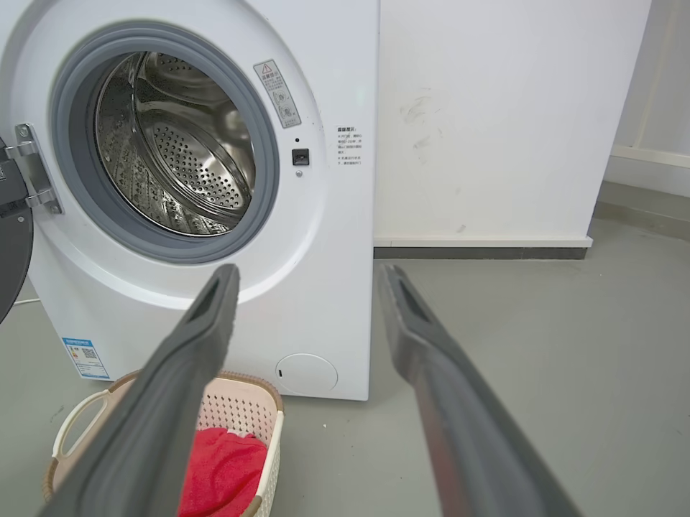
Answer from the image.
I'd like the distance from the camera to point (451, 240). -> 1155 millimeters.
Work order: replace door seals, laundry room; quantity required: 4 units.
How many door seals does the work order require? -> The work order requires 4 units.
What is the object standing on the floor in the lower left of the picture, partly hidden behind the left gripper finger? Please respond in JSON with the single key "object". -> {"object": "basket"}
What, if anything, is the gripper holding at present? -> Nothing
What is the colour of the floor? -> Grey
